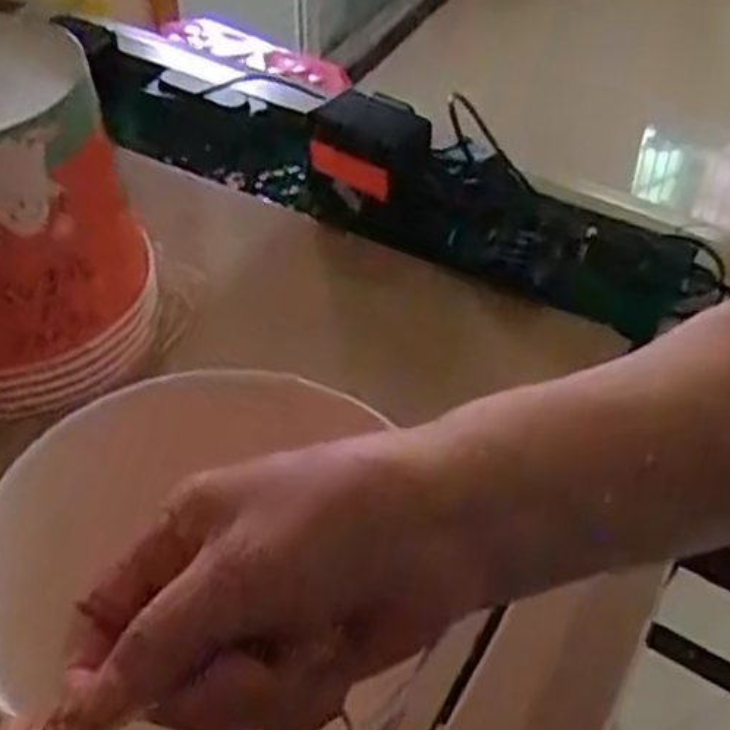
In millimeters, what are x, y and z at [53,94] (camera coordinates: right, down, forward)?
(-160, -139, 497)

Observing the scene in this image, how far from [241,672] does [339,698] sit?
0.031 metres

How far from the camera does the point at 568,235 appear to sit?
2.042 ft

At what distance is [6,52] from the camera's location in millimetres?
510

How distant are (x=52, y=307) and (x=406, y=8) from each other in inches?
93.12

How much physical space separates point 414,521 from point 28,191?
28.7 cm

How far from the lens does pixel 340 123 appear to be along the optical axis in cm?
65.5

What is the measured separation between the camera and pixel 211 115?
2.508 feet

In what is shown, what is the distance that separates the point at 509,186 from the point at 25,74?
0.301 meters

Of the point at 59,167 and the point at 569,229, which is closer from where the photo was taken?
the point at 59,167

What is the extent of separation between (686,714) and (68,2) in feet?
4.010

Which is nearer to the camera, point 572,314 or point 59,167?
point 59,167

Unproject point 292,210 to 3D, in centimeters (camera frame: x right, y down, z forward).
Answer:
(-5.1, -10.9, 68.8)

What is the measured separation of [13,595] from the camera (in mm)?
320

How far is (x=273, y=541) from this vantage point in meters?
0.278

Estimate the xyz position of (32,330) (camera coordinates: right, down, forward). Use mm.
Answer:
(-176, -18, 515)

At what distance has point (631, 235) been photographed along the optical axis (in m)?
0.634

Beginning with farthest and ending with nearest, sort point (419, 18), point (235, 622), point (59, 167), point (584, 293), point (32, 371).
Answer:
point (419, 18) → point (584, 293) → point (32, 371) → point (59, 167) → point (235, 622)

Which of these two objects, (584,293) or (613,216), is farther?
(613,216)

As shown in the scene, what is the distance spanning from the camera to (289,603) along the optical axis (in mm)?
283

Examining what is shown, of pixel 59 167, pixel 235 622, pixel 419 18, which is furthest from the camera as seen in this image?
pixel 419 18

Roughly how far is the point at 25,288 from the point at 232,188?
0.248m

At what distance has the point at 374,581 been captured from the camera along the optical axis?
11.30 inches
